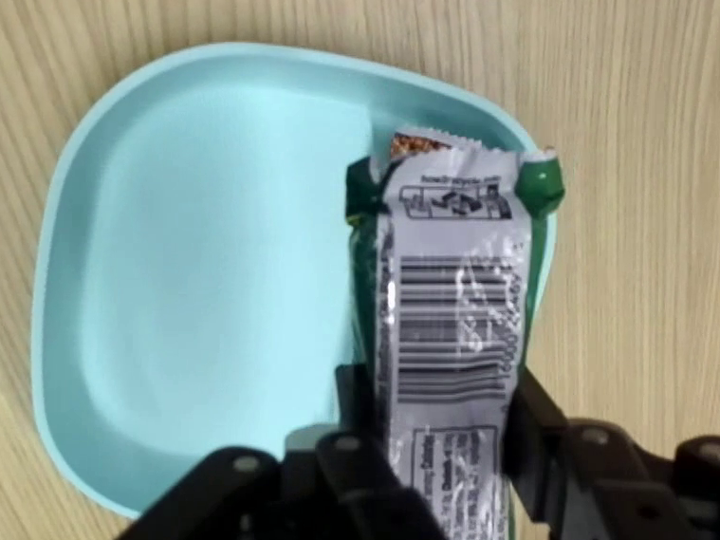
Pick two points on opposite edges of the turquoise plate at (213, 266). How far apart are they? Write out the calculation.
Real size ≈ 17.4 cm
Opposite edges: (51, 458), (377, 64)
Apparent size = sqrt((377 - 51)^2 + (458 - 64)^2) = 511 px
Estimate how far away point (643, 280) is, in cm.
32.3
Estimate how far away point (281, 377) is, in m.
0.293
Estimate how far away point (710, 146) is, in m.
0.299
